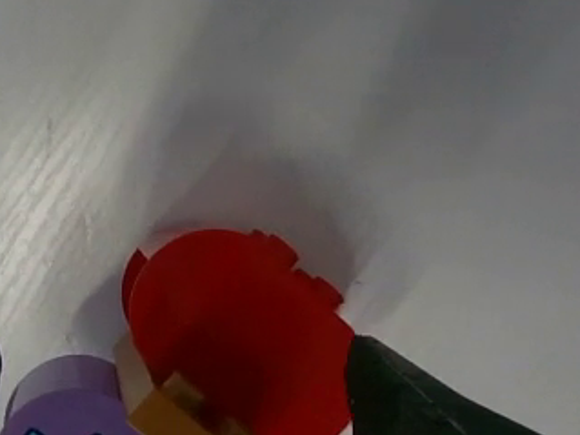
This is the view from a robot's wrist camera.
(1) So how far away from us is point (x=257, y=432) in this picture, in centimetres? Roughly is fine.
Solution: Its depth is about 16 cm.
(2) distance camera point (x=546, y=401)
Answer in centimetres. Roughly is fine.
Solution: Roughly 21 cm.
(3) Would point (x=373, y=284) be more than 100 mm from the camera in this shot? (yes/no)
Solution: yes
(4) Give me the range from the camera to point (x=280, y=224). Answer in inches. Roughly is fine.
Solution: That's 8 in.
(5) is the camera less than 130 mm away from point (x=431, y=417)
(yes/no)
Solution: yes
